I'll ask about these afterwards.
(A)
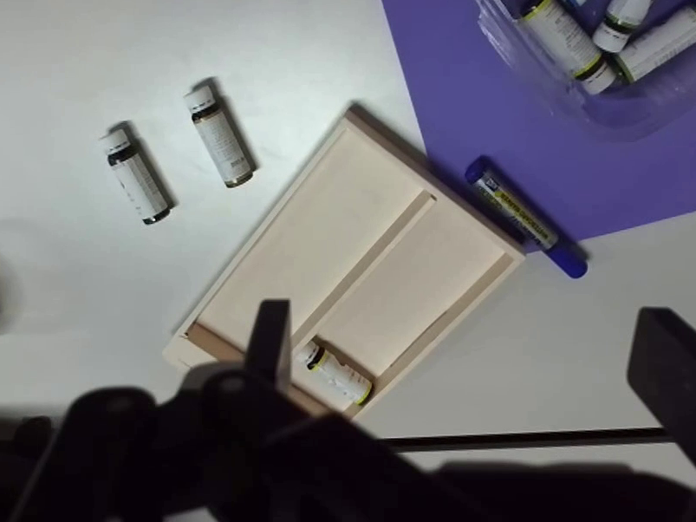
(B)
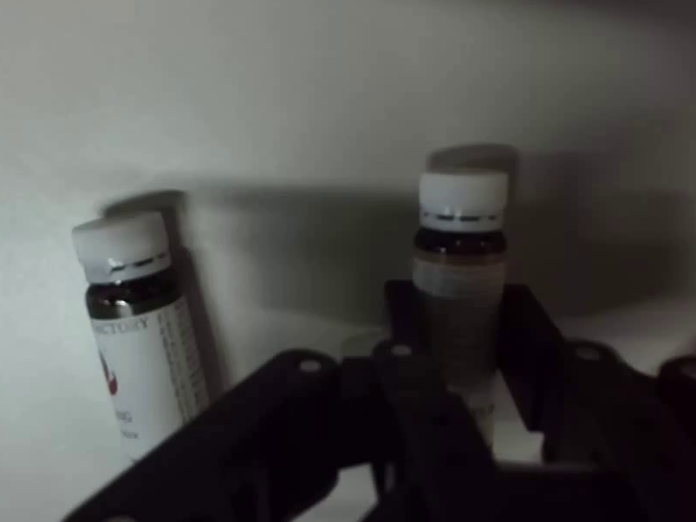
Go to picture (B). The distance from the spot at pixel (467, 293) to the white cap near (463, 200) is 0.023m.
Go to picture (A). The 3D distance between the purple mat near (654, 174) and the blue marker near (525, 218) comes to 0.103m.
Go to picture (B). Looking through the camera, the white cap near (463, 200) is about 0.152m away.
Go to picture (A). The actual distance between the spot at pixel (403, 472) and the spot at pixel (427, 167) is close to 0.432m.
